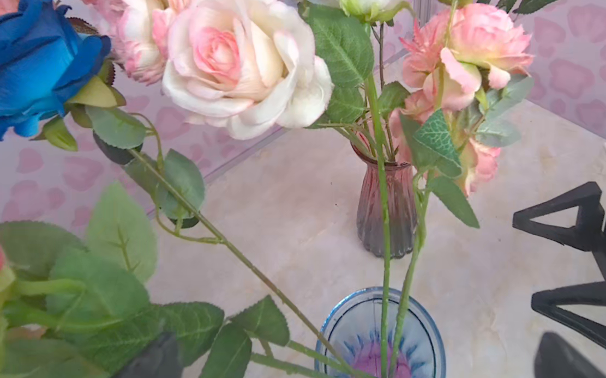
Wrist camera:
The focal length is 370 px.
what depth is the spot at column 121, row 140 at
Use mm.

220 mm.

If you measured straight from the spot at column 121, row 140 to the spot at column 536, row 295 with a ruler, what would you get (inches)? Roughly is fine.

Close to 12 in.

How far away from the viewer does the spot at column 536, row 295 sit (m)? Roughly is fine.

Somewhere near 0.27 m.

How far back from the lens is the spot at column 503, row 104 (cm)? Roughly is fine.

It's roughly 20 cm from the lens.

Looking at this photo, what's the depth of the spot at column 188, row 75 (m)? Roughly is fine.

The depth is 0.18 m.

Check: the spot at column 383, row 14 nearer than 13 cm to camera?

Nope

